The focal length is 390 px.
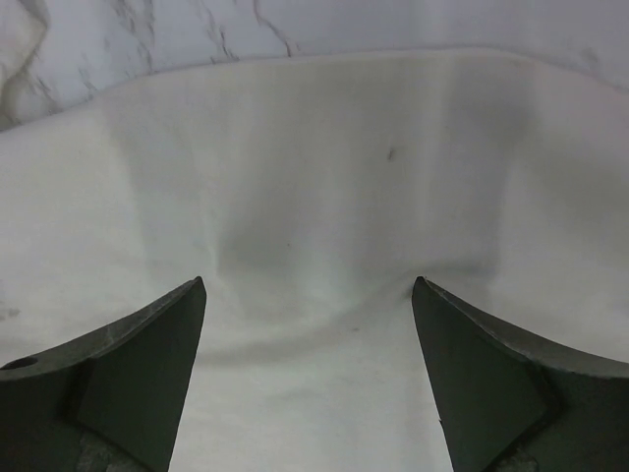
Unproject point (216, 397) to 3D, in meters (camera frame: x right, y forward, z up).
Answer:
(-0.048, 0.189, -0.079)

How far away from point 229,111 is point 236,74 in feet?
0.043

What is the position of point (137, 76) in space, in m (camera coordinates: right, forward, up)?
(-0.066, 0.143, 0.060)

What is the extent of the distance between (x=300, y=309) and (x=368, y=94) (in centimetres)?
8.9

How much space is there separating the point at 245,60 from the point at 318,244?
71mm

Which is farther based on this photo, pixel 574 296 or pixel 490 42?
pixel 574 296

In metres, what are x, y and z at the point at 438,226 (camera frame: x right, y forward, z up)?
(0.046, 0.142, 0.004)

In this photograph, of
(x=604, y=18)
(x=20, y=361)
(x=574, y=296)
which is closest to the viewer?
(x=20, y=361)

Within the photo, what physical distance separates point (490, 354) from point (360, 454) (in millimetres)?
131

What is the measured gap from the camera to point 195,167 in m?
0.149

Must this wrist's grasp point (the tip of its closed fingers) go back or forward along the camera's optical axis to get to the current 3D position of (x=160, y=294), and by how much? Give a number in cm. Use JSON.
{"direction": "forward", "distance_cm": 2.6}

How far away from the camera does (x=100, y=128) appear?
15.3 centimetres

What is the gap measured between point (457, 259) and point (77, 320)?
0.180m

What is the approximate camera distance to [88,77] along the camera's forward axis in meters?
0.147

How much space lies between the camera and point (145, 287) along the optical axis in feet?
0.574

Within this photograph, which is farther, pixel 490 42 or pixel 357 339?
pixel 357 339

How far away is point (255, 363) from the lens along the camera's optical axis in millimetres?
177

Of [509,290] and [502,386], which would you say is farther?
[509,290]

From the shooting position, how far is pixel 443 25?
12.1cm

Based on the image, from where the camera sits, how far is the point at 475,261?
0.144 metres

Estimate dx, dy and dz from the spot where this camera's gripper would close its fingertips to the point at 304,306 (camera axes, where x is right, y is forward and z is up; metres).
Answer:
(-0.002, 0.013, -0.008)

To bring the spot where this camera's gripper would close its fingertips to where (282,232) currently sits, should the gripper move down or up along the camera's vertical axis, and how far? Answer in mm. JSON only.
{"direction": "up", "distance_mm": 22}

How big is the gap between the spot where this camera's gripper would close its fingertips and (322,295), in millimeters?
12

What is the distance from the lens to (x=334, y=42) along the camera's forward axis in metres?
0.128

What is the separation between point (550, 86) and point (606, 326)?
9.3cm

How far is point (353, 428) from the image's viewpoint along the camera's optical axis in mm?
181

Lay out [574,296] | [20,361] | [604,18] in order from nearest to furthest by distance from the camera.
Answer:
[20,361] → [604,18] → [574,296]
